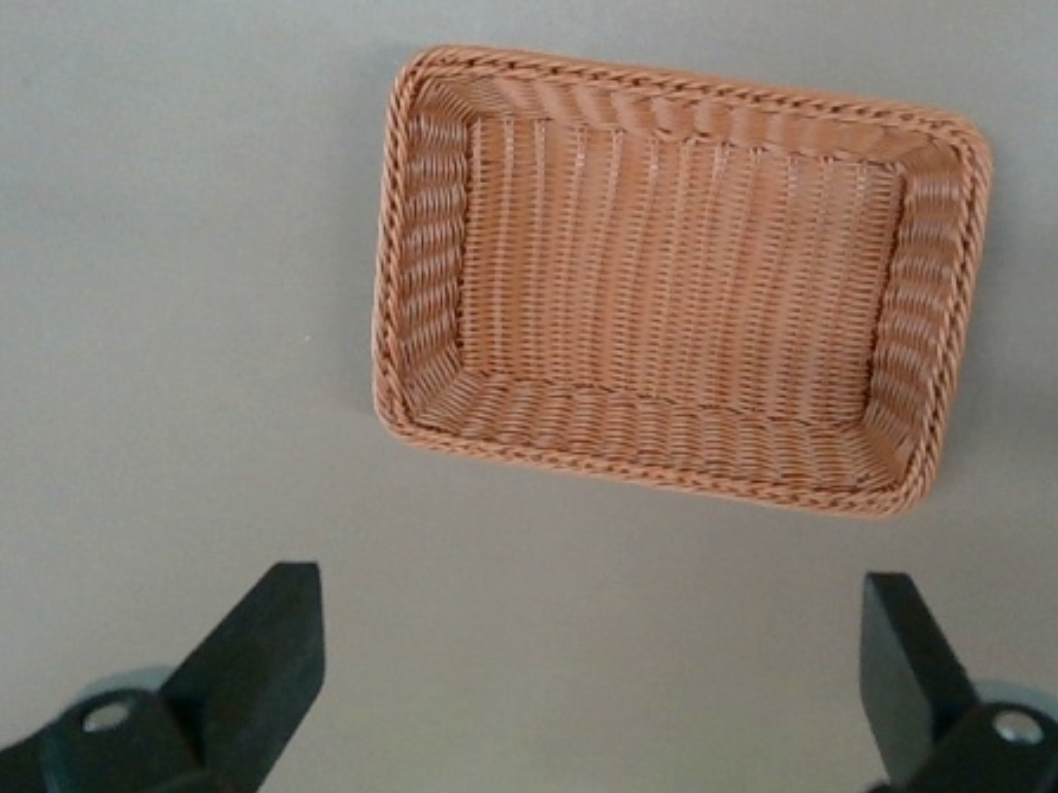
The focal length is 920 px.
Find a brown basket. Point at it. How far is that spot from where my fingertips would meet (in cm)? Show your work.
Where the fingertips would meet: pixel (593, 622), depth ≈ 16.4 cm
Brown basket: pixel (668, 278), depth ≈ 59.4 cm
Forward = object depth - fingertip depth = 59.4 - 16.4 = 43.0 cm
Right of the fingertips ≈ 2.2 cm
Down from the fingertips ≈ -6.0 cm
Straight-line distance = √(forward² + right² + down²) = √(43.0² + 2.2² + (-6.0)²) = 43.5 cm
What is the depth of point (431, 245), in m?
0.573
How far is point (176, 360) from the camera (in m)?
0.632
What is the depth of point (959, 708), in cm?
11.3
